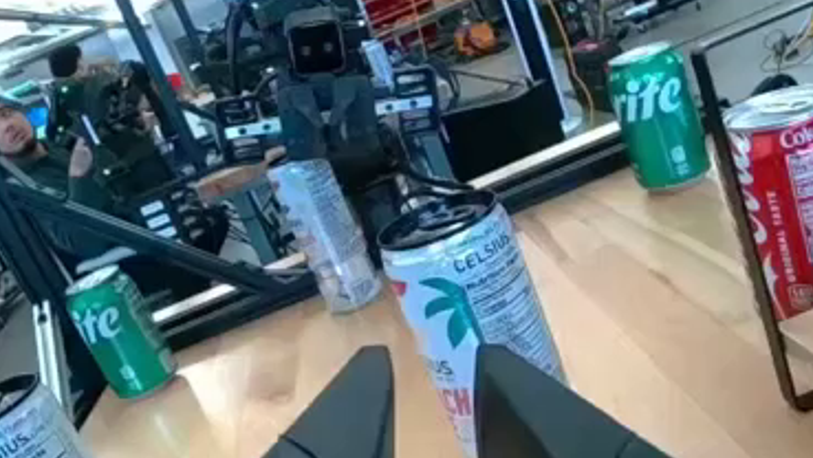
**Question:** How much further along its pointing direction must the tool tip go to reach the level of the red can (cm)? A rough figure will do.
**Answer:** 24 cm

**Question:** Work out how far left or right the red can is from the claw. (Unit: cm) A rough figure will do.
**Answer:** Right: 19 cm

